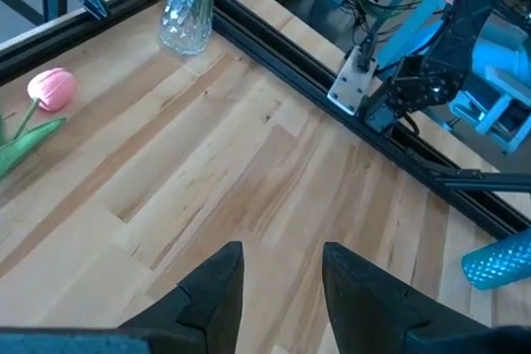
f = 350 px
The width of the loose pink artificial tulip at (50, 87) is 4.2 centimetres.
